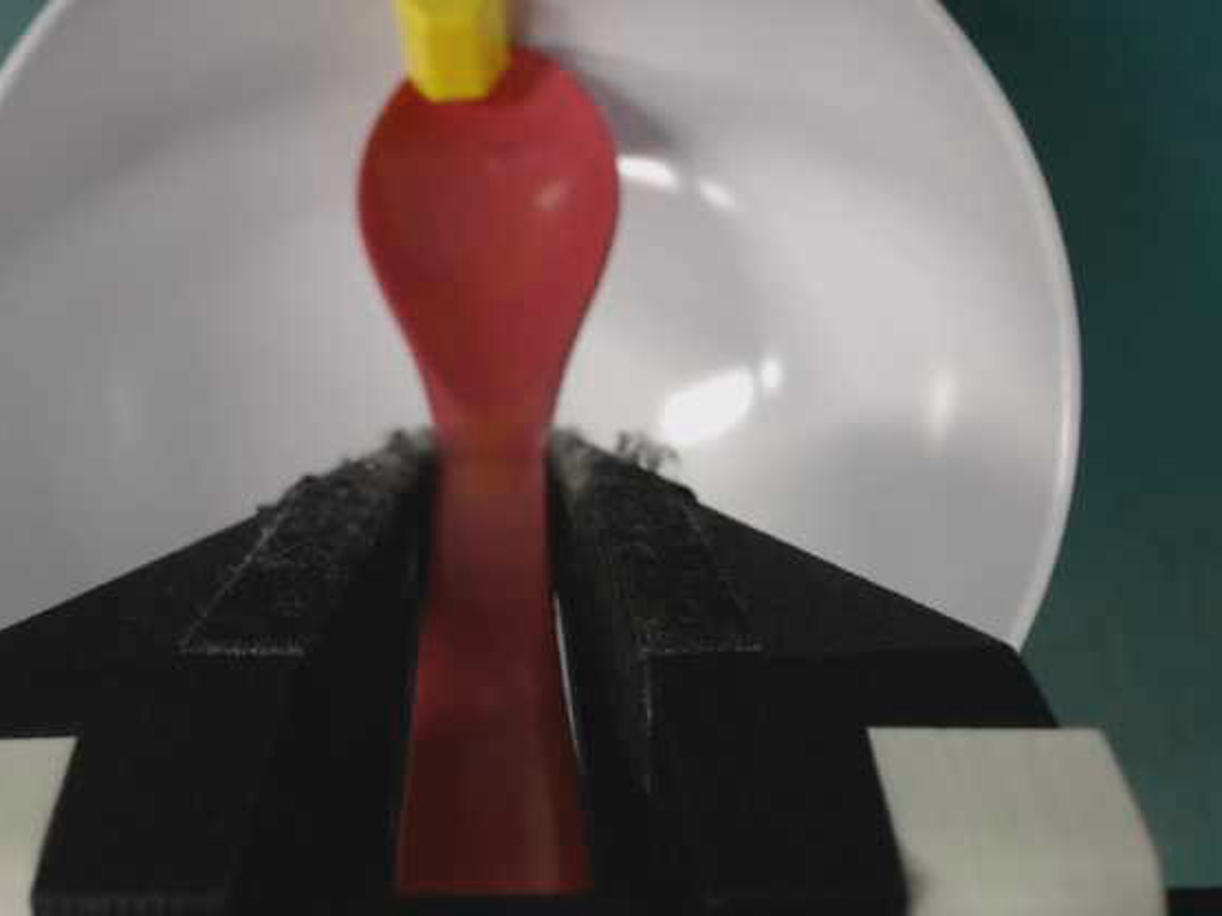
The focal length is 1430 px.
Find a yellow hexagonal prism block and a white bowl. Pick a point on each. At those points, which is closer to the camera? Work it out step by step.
Yellow hexagonal prism block: at (452, 23), depth ≈ 20.2 cm
White bowl: at (835, 309), depth ≈ 23.1 cm
Comparison: 20.2 < 23.1
Closer to the camera: yellow hexagonal prism block
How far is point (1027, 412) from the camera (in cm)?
19.5
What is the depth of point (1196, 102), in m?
0.252
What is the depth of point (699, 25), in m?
0.218
